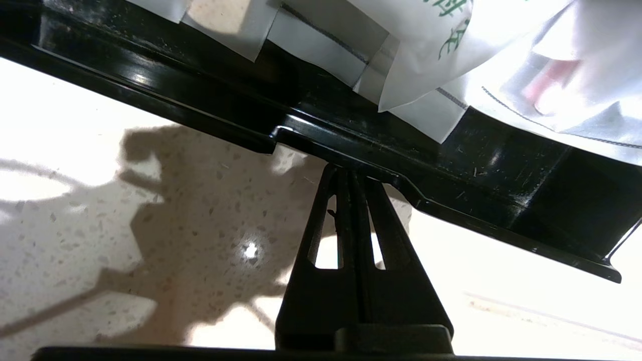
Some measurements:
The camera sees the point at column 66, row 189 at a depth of 13.6 cm.
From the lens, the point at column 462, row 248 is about 17.8 cm away.
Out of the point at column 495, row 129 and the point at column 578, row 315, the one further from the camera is the point at column 578, row 315.
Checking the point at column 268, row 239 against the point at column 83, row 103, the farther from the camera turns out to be the point at column 268, row 239.
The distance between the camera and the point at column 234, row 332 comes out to 18.0 cm.
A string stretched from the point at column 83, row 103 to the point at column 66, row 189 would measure 3.9 cm.
